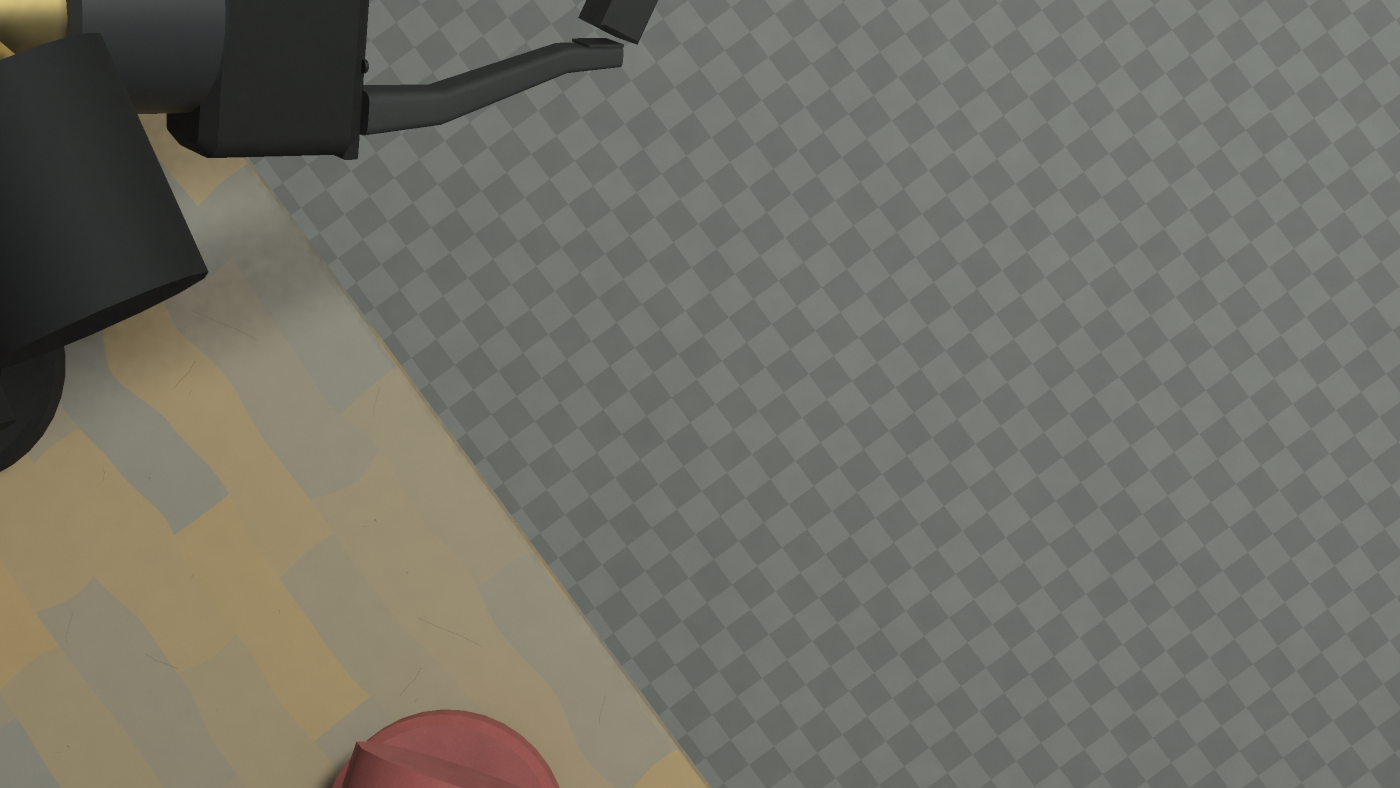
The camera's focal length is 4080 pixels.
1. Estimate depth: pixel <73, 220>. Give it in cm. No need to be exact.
123
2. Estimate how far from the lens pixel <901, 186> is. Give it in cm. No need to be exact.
249
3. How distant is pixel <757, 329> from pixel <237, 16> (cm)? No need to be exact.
115
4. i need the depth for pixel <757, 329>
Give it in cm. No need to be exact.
249
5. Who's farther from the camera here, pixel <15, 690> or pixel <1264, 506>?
pixel <1264, 506>
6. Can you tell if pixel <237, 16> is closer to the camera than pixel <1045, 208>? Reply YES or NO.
YES
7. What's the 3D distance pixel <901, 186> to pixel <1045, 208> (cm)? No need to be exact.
9
